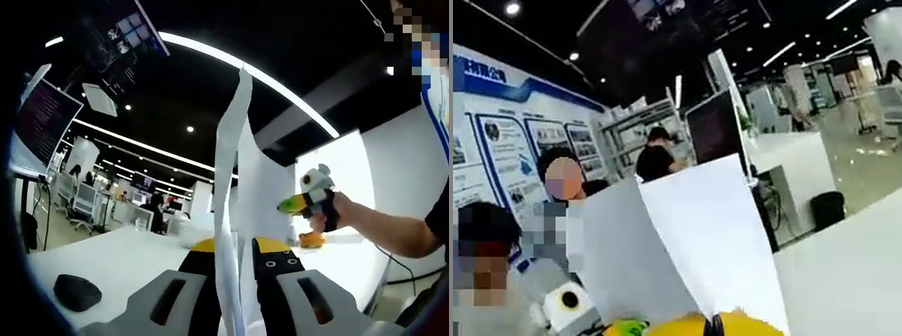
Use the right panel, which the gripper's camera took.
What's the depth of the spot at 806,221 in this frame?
191.7 cm
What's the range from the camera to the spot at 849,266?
39.5 cm
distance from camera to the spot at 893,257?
34.8 cm
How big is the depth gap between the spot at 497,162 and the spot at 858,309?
145.9 cm
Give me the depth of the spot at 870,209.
53.6 cm
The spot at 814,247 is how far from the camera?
51.4 cm
